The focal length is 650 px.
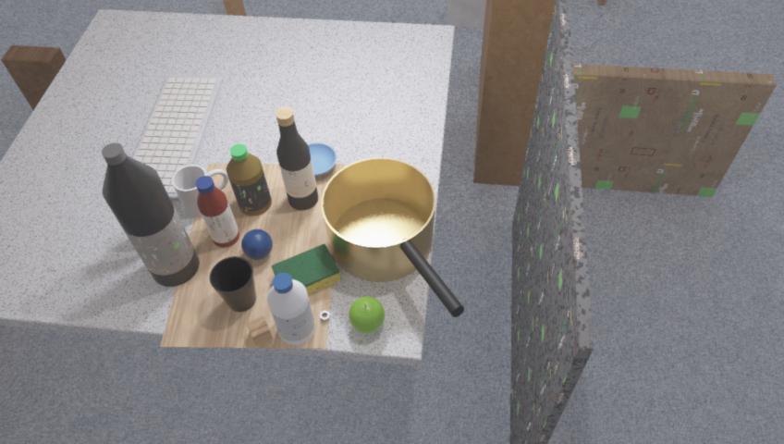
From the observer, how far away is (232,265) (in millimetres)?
1115

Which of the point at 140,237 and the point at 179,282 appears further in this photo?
the point at 179,282

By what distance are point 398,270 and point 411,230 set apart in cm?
11.1

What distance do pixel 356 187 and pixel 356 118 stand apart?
9.67 inches

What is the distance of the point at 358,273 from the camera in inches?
45.29

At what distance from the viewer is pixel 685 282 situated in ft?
6.755

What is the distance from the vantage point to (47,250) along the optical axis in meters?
1.227

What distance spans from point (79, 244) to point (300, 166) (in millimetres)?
459

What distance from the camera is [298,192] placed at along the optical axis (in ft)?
4.004

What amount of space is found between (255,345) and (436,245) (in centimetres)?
115.8

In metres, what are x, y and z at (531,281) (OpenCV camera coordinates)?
(0.340, 0.146, 1.579)

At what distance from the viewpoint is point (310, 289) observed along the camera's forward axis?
44.79 inches

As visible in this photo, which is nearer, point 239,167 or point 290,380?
point 239,167

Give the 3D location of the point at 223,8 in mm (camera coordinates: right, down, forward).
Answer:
(-790, -998, 3027)

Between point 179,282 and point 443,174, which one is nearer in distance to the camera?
point 179,282

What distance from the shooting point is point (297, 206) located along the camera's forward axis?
1256mm

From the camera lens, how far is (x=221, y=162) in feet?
4.427

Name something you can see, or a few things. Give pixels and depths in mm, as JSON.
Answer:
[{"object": "block", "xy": [259, 330], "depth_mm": 1074}, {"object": "cup", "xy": [234, 279], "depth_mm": 1139}]
